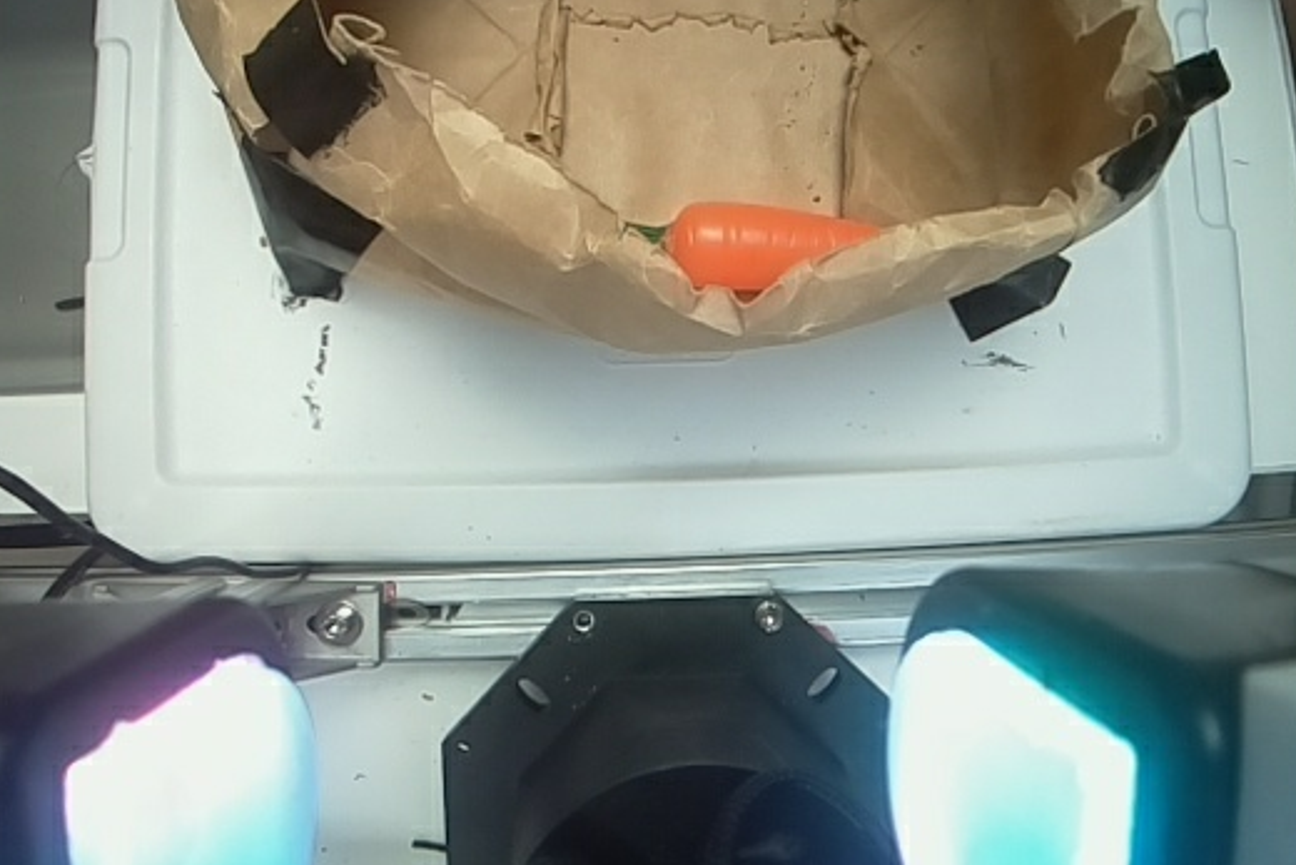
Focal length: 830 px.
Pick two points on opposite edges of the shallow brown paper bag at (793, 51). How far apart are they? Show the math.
Real size ≈ 22.4 cm
Opposite edges: (198, 51), (1170, 51)
Size in the image = 1170 - 198 = 972 px
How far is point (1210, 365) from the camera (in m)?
0.278
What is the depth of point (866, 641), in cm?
27.0
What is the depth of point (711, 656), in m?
0.257
